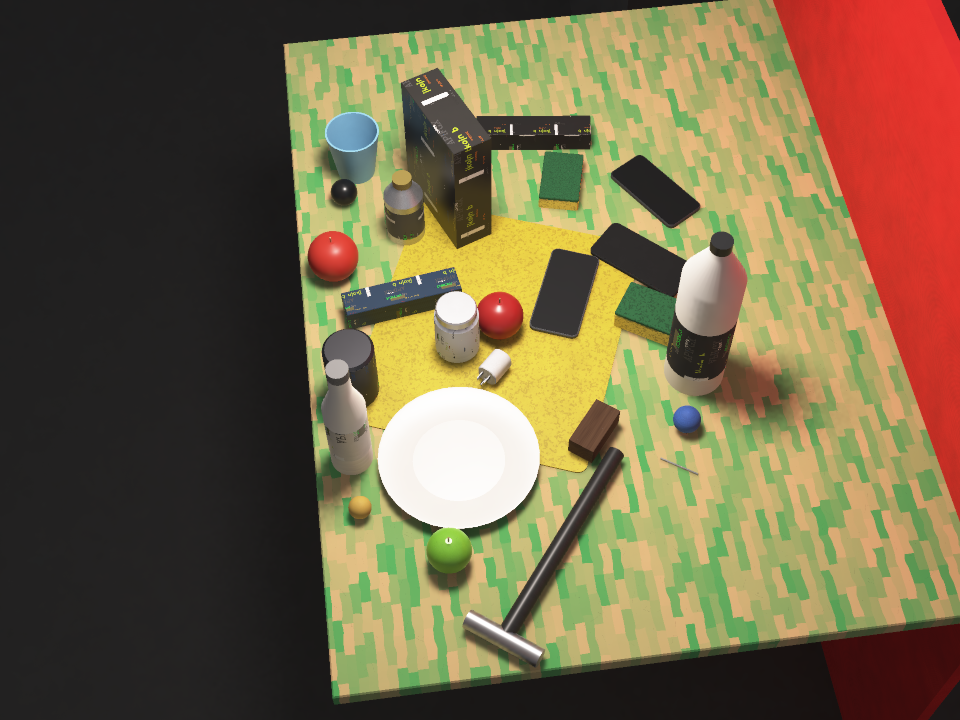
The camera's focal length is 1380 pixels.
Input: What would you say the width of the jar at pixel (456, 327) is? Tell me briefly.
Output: The jar at pixel (456, 327): about 0.06 m.
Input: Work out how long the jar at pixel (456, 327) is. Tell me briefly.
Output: Maybe 0.11 m.
